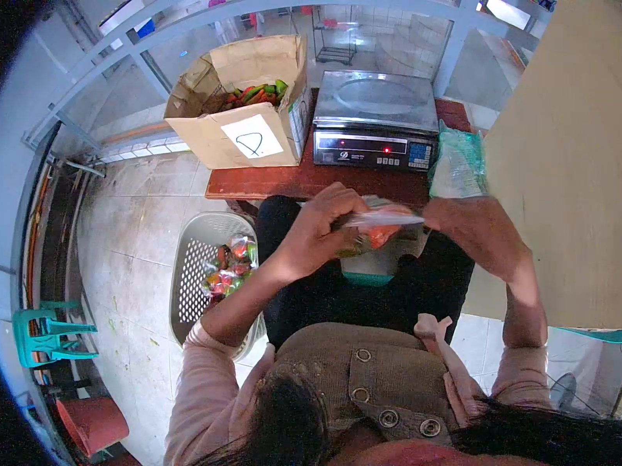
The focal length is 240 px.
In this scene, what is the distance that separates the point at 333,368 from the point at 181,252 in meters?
0.65

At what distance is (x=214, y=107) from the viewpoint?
2.368ft

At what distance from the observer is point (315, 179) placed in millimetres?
652

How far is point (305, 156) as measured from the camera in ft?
2.23

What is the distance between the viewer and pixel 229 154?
25.53 inches

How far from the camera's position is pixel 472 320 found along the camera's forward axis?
2.817 feet

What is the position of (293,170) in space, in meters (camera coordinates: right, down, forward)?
(-0.054, -0.180, 0.677)

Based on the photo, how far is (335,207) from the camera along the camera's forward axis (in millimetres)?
259

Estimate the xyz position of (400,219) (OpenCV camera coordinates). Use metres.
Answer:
(0.097, -0.015, 0.248)

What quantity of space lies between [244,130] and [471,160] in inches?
25.00

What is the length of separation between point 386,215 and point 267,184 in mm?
496

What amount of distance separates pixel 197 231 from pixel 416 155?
2.373ft

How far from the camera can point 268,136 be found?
53.5cm

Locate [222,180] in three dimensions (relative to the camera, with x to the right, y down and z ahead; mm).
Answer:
(-286, -165, 719)

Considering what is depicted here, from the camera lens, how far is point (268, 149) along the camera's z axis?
581 mm

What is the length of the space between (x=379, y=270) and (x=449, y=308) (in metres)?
0.20

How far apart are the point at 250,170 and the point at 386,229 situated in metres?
0.54

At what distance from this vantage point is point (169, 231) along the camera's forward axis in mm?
1204
